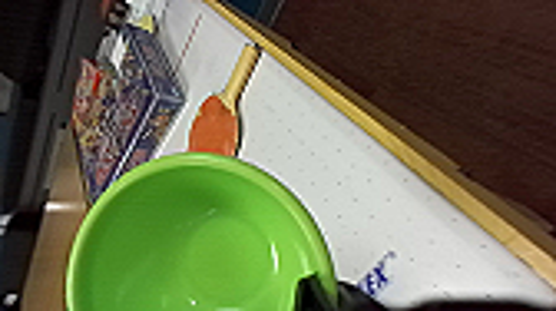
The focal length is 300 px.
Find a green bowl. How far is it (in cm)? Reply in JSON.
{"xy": [200, 239], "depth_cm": 17.6}
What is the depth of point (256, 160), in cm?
43.5
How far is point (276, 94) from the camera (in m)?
0.421
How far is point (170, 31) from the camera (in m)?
0.718
